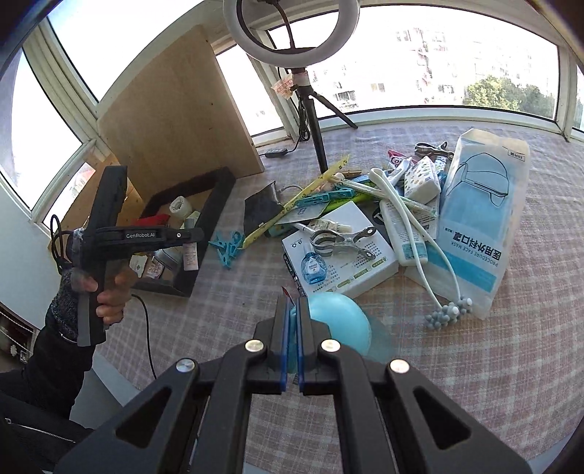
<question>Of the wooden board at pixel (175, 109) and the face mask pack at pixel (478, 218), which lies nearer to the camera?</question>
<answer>the face mask pack</answer>
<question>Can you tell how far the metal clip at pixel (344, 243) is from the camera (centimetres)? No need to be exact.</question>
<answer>~27 cm</answer>
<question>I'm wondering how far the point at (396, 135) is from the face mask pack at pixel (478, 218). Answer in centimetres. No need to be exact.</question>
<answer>~32 cm</answer>
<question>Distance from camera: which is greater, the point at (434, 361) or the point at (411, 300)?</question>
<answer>the point at (411, 300)</answer>
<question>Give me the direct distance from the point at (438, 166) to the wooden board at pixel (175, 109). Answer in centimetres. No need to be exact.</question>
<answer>~61 cm</answer>
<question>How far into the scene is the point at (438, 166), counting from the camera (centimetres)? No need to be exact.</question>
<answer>~33 cm</answer>
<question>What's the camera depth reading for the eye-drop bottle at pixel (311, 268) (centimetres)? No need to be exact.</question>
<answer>~27 cm</answer>
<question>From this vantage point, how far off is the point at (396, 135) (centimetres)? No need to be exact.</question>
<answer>~43 cm</answer>
